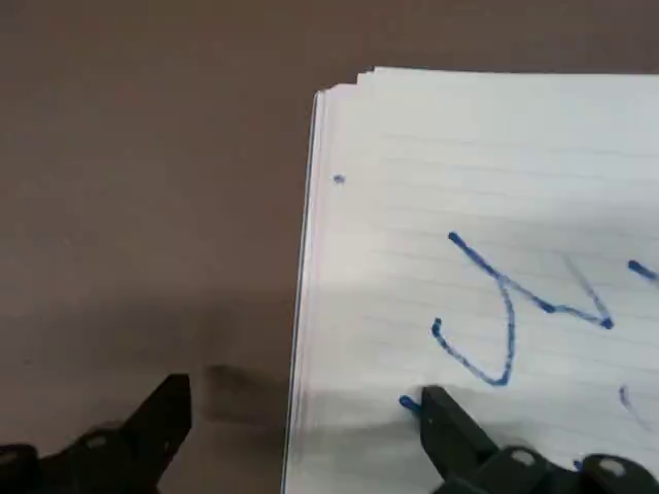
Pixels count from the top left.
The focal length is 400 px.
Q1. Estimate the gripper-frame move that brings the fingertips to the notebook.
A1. Right 5.9 cm, up 5.0 cm and back 1.3 cm

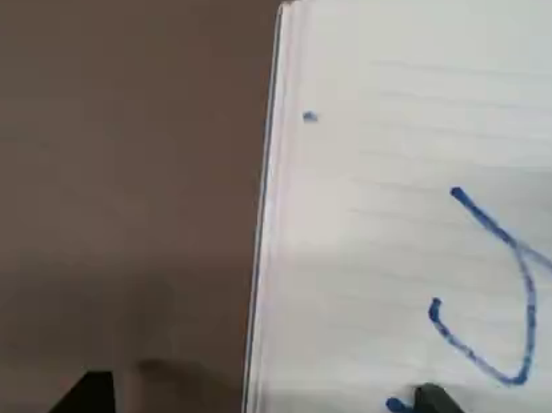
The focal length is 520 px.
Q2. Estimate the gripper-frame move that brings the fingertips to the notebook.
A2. Right 5.9 cm, up 5.3 cm and back 1.3 cm

